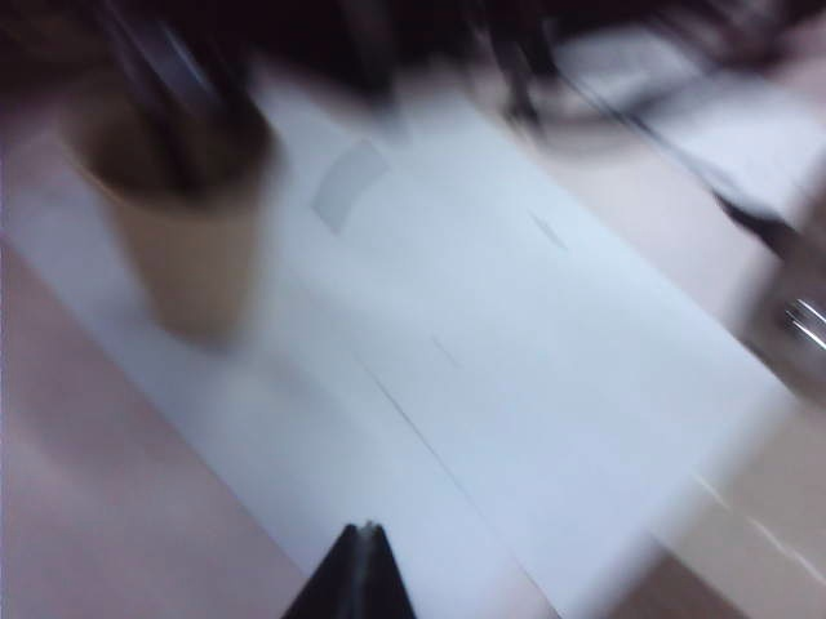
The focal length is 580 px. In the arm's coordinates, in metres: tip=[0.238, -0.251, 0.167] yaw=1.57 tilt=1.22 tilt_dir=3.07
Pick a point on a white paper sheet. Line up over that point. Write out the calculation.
White paper sheet: at (516, 387)
Going straight down, the gripper lands: below the picture
Offset right in the picture: about 0.087 m
Offset up in the picture: about 0.135 m
Picture right, in the arm's axes = (cos(yaw), sin(yaw)) = (cos(1.57), sin(1.57)) = (0.001, 1.000)
Picture up, in the arm's axes = (-sin(yaw), cos(yaw)) = (-1.000, 0.001)
Move = offset right * picture right + offset up * picture up = 0.087 * (0.001, 1.000) + 0.135 * (-1.000, 0.001) = (-0.135, 0.087) m
New position = tip + move = (0.238, -0.251) + (-0.135, 0.087) = (0.103, -0.164) m
Distance to move = sqrt((-0.135)^2 + 0.087^2) = 0.161 m
Lined up before the move (within 0.02 m)? 0.161 >= 0.02, so no
